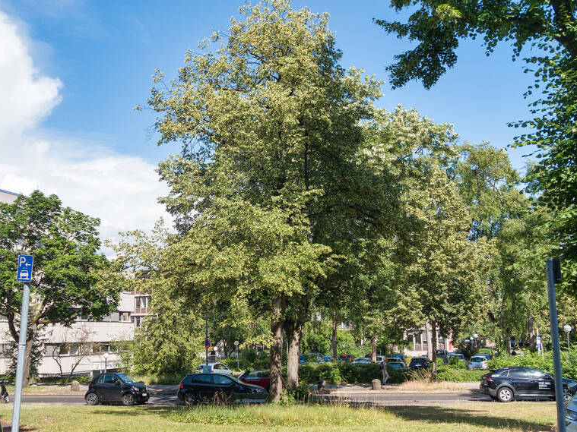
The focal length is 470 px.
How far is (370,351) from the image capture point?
66198mm

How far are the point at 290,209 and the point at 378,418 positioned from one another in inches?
294

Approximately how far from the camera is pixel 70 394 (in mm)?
31083

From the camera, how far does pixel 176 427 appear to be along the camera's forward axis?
1373 cm

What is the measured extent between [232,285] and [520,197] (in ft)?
109

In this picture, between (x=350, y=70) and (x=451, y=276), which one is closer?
(x=350, y=70)

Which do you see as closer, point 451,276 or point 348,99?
point 348,99

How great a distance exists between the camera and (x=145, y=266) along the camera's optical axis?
17855 millimetres

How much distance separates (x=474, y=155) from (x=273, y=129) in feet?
105

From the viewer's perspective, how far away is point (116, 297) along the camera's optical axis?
3758cm

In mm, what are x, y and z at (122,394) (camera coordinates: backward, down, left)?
(-23556, 8969, 8321)

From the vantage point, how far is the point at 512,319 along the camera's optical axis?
134 ft

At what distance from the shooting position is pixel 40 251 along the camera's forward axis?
34611mm

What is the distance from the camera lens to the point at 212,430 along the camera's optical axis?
1301cm

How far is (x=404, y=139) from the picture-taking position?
21.2 meters

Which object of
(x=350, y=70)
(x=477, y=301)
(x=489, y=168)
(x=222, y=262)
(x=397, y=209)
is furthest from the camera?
(x=489, y=168)

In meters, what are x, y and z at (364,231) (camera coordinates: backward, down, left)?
(-19.77, 0.64, -3.20)

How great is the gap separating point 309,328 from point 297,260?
2276 centimetres

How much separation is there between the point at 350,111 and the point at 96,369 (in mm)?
41324

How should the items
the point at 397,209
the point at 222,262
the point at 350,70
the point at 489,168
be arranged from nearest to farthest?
the point at 222,262, the point at 397,209, the point at 350,70, the point at 489,168

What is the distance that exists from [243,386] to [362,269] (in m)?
8.79

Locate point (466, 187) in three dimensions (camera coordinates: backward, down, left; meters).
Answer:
(-42.98, -2.65, -16.29)
